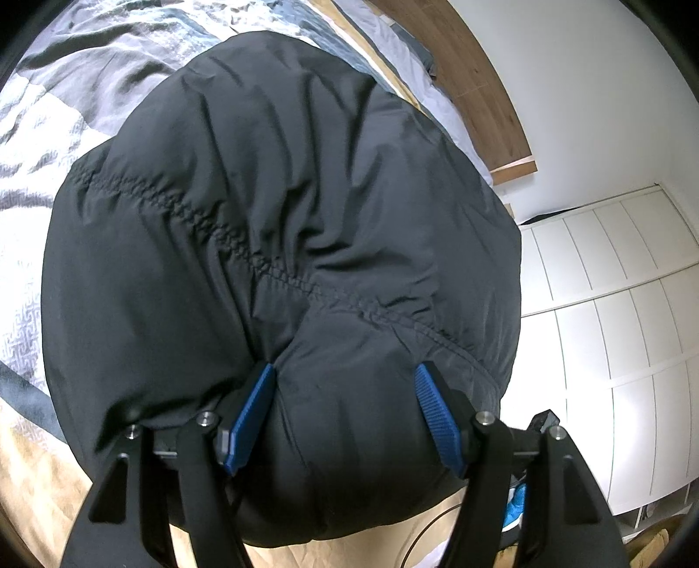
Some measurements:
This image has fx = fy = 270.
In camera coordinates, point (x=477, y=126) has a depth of 1.219 m.
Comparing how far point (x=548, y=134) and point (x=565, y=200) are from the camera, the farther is point (x=565, y=200).
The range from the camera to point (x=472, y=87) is 1.032 m.
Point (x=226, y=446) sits 0.062 m from the camera.
